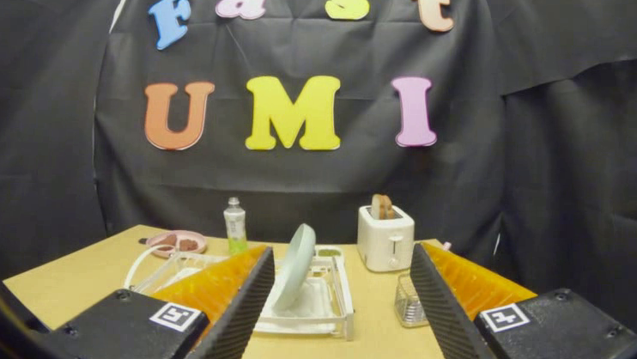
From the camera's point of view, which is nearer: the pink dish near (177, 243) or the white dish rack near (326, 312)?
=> white dish rack
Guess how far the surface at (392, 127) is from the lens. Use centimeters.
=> 96.7
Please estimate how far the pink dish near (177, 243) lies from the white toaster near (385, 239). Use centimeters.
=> 62.9
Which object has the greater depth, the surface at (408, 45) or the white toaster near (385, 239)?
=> surface at (408, 45)
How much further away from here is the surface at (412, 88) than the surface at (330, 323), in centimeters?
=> 53.7
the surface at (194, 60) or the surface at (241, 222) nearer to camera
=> surface at (241, 222)
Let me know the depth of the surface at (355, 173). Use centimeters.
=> 98.7
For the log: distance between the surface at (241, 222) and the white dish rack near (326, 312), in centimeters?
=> 39.1
